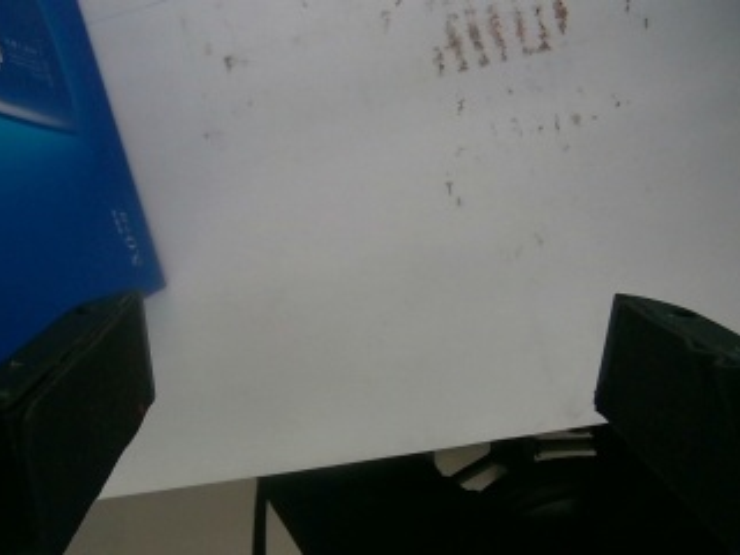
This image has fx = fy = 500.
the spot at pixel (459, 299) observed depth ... 31 cm.
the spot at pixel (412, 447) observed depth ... 33 cm.
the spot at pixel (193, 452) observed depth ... 33 cm.
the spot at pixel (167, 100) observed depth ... 28 cm.
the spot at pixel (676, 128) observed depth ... 29 cm.
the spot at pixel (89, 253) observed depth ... 23 cm.
